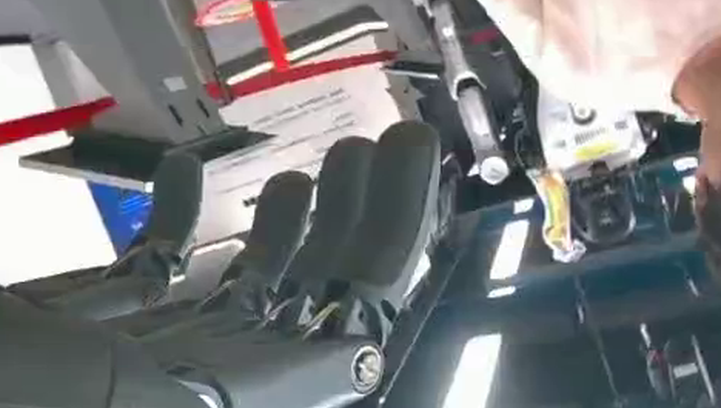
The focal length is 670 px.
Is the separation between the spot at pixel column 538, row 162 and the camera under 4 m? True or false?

True.

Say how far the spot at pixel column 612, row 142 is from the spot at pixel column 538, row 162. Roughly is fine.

0.2 m.

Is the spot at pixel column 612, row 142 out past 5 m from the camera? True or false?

False.

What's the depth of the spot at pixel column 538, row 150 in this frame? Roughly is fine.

2.1 m.

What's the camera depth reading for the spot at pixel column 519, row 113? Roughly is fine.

2.1 m.

